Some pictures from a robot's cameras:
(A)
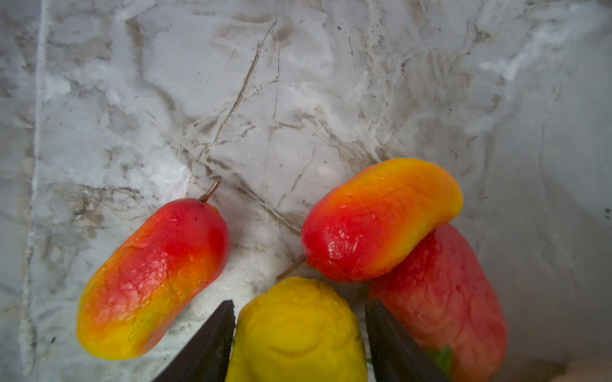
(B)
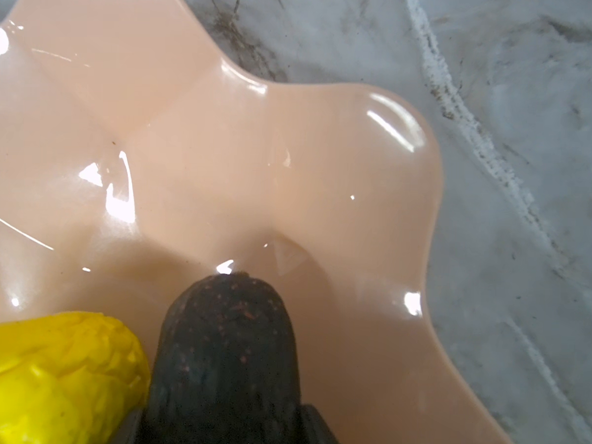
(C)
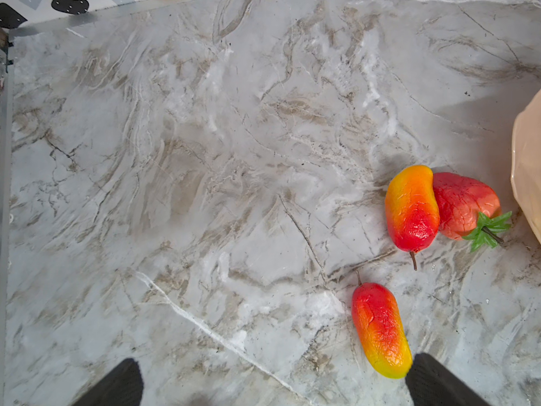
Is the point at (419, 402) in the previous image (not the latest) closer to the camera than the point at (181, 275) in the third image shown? yes
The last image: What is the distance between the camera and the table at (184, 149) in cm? 33.2 cm
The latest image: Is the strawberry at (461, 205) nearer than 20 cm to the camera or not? no
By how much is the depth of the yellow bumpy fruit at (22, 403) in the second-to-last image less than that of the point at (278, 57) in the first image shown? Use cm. 7.9 cm
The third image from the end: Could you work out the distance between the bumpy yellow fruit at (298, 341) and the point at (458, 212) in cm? 9.3 cm
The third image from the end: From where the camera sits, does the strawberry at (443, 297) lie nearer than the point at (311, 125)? yes
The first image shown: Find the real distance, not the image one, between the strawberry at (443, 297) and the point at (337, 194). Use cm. 6.1 cm
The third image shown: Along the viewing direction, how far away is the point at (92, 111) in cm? 35.6 cm
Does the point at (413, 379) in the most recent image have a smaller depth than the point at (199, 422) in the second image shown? no
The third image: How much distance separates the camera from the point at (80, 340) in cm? 28.8 cm
